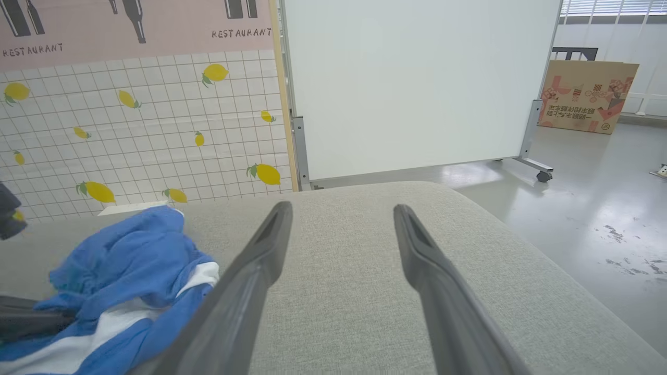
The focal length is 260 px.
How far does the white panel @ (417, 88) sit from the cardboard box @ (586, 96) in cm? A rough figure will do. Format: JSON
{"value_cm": 175}
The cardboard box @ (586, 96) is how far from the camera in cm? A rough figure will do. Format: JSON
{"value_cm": 186}
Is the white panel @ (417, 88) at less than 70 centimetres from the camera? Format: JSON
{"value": false}
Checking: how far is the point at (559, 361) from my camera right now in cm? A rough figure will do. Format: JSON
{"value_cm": 19}
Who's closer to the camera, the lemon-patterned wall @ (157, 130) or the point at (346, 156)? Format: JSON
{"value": "lemon-patterned wall @ (157, 130)"}
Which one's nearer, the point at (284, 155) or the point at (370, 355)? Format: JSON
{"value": "point at (370, 355)"}
